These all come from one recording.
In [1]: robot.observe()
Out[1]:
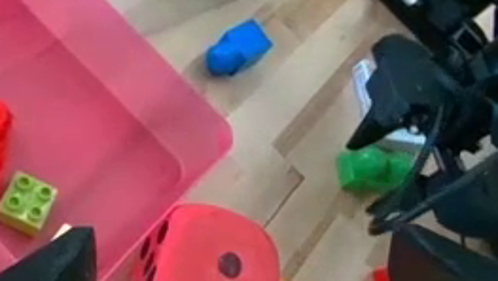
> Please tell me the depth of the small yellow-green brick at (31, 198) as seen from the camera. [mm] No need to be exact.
403 mm.
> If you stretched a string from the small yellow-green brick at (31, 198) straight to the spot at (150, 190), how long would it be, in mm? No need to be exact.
101 mm.
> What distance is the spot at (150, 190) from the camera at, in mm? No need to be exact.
476 mm.
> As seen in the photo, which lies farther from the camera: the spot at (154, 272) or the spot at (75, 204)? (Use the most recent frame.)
The spot at (75, 204).
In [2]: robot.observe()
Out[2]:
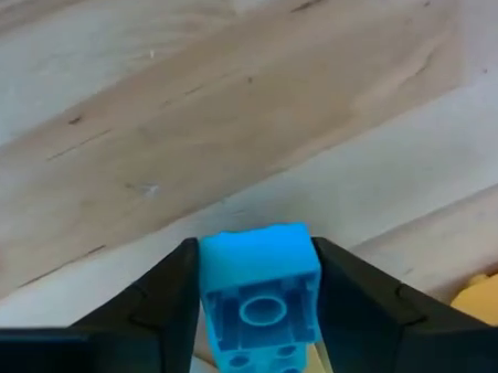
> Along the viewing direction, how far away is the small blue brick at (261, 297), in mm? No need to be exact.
93 mm.
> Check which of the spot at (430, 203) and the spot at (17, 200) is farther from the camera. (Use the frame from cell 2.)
The spot at (430, 203).
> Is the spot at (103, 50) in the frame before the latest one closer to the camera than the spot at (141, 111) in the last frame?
No.
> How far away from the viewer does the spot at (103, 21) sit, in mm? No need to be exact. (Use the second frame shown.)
72 mm.
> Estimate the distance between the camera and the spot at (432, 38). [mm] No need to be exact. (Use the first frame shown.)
744 mm.
